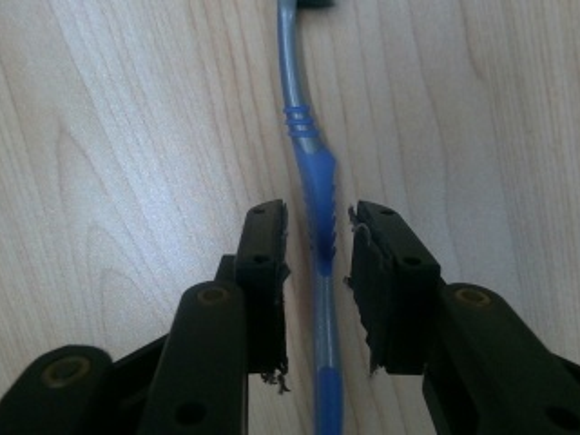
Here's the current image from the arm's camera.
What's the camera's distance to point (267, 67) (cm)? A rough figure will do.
About 12 cm.
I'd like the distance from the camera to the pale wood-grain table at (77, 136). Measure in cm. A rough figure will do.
About 12 cm.
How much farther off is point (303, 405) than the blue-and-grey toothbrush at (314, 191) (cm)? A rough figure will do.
About 2 cm.
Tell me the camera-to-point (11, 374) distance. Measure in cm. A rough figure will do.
About 13 cm.
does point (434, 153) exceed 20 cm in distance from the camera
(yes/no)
No.
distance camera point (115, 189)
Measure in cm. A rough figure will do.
About 12 cm.
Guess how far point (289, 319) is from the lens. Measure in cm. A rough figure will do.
About 13 cm.
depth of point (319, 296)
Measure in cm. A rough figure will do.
About 13 cm.
